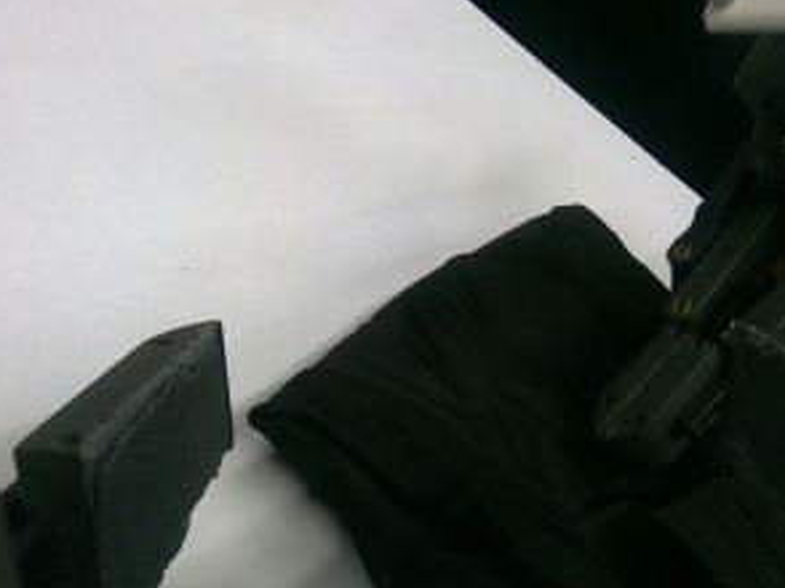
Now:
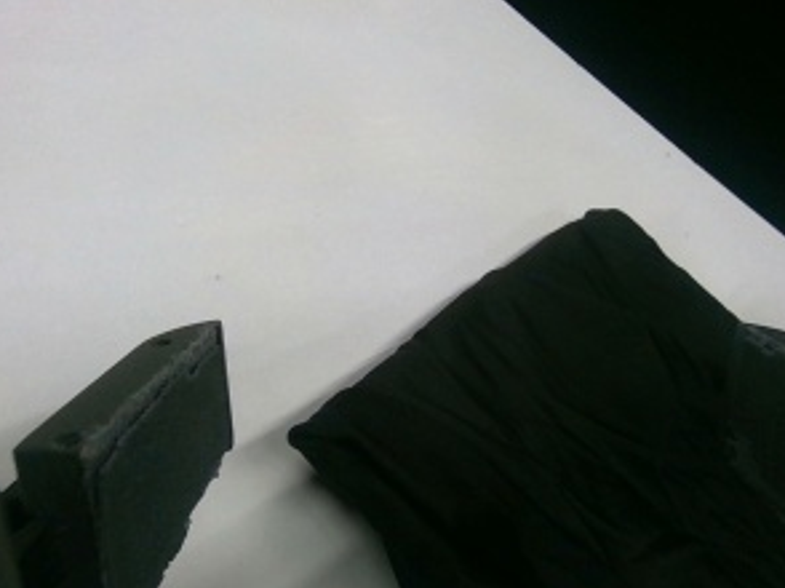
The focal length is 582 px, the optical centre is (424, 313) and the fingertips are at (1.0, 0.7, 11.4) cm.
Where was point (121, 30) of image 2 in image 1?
[102, 33]
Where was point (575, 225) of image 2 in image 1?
[539, 219]
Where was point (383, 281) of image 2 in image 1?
[346, 269]
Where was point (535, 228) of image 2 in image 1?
[501, 222]
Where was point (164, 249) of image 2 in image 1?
[133, 242]
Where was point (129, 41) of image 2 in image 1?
[110, 43]
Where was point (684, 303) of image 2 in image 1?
[635, 288]
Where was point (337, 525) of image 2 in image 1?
[301, 504]
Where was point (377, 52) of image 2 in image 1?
[349, 53]
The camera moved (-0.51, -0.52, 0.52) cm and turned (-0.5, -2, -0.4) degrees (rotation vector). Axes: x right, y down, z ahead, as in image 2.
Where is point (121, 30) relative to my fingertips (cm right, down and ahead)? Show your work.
Match in image 1: (102, 33)
Lens distortion: small
Without the rotation = (102, 33) rotated by (0.5, 2, 0.4) degrees = (129, 30)
Shift in x = 129 - 121 = 8 px, too small to triangulate
Depth ≈ 22.1 cm
Right of the camera ≈ -11.6 cm
Down from the camera ≈ -10.9 cm
Offset = (right, down, depth) - fingertips = (-11.6, -10.9, 22.1) - (1.0, 0.7, 11.4) = (-12.6, -11.6, 10.7) cm
Between the fingers? no
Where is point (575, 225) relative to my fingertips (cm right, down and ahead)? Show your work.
Match in image 1: (539, 219)
Lens distortion: small
Without the rotation = (539, 219) rotated by (0.5, 2, 0.4) degrees = (561, 214)
Shift in x = 561 - 575 = -14 px
Pixels from centre = 561 - 424 = 137 px
Depth = (focal length × move right - pixels from centre × move ahead) / shift = (582 × (-0.51) - 137 × 0.52) / (-14) = (-296.82 - 71.24) / (-14) = -368.06 / (-14) = 26.3 cm
Right of the camera = (x - centre x) × depth / focal length = (575 - 424) × 26.3 / 582 = 6.8 cm
Down from the camera = (y - centre y) × depth / focal length = (225 - 313) × 26.3 / 582 = -4.0 cm
Offset = (right, down, depth) - fingertips = (6.8, -4.0, 26.3) - (1.0, 0.7, 11.4) = (5.8, -4.7, 14.9) cm
Between the fingers? no
